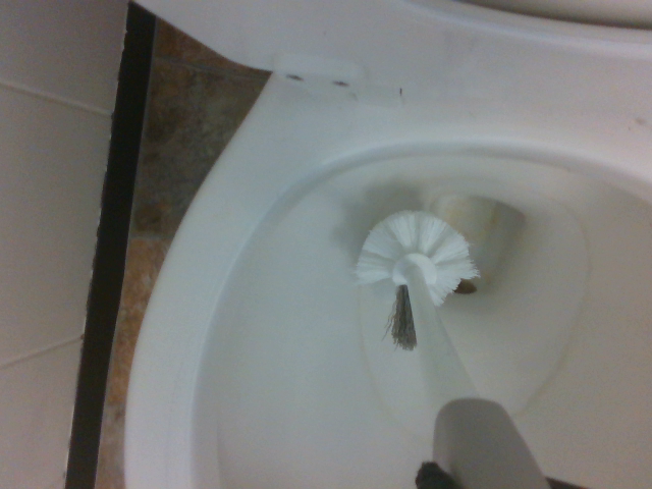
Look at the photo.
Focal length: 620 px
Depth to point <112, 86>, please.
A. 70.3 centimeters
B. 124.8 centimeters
A
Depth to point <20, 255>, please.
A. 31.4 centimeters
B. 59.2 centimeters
B
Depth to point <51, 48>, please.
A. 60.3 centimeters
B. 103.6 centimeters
A
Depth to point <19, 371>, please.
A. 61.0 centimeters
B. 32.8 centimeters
A
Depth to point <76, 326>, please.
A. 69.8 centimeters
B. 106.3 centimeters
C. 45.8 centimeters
A
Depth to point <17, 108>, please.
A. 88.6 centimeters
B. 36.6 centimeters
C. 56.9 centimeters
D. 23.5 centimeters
C
